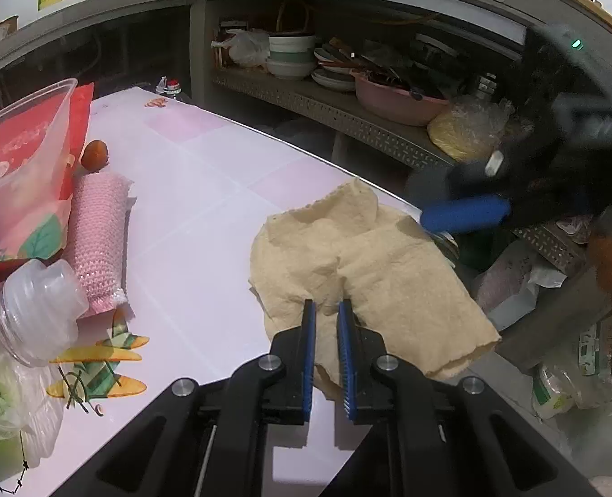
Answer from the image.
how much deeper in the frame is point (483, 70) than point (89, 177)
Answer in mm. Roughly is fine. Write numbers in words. Four hundred eighty-three millimetres.
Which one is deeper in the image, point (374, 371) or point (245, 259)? Point (245, 259).
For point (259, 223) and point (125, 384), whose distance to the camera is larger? Point (259, 223).
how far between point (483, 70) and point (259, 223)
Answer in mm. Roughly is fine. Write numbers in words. Nine hundred eleven millimetres.
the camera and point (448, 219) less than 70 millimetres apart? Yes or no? No.
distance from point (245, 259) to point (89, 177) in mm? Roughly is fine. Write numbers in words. One hundred eleven millimetres.
